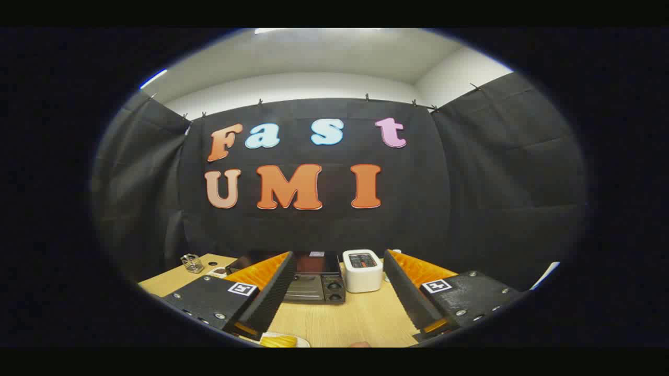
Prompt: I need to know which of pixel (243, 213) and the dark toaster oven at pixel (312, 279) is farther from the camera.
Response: pixel (243, 213)

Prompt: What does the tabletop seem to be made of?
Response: It seems to be made of light-coloured wood.

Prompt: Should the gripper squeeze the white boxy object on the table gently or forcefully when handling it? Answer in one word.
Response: Gently

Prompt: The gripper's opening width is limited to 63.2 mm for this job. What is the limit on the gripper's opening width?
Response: 63.2 mm

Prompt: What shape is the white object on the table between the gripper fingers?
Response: It is boxy with rounded corners.

